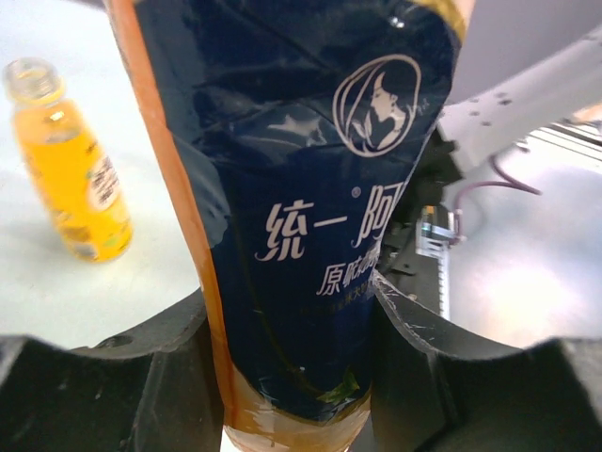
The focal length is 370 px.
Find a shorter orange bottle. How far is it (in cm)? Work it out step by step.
Position in the image: (71, 173)
Endpoints: (30, 176), (97, 143)
Size in pixels = sqrt((97 - 30)^2 + (176 - 143)^2) = 75 px
Physical size ≈ 5.7 cm
Depth = focal length * physical size / size in pixels = 370 * 5.7 / 75 = 28.1 cm
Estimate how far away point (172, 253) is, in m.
0.42
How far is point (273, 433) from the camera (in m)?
0.10
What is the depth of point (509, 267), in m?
0.53
